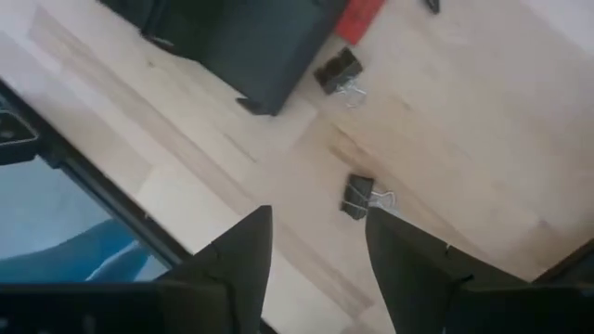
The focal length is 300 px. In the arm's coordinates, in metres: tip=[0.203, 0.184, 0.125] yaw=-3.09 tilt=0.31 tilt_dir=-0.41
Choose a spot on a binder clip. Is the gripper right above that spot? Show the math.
Binder clip: pixel (359, 196)
Where the gripper would land: (360, 152)
Gap right in the picture ≈ 0.001 m
Gap up in the picture ≈ -0.035 m
Picture right, in the arm's axes = (cos(yaw), sin(yaw)) = (cos(-3.09), sin(-3.09)) = (-0.999, -0.052)
Picture up, in the arm's axes = (-sin(yaw), cos(yaw)) = (0.052, -0.999)
Move = gap right × picture right + gap up × picture up = 0.001 × (-0.999, -0.052) + (-0.035) × (0.052, -0.999) = (-0.003, 0.035) m
New position = tip + move = (0.203, 0.184) + (-0.003, 0.035) = (0.200, 0.219) m
Distance to move = √((-0.003)² + 0.035²) = 0.035 m
Lined up (within 0.02 m)? 0.035 ≥ 0.02, so no
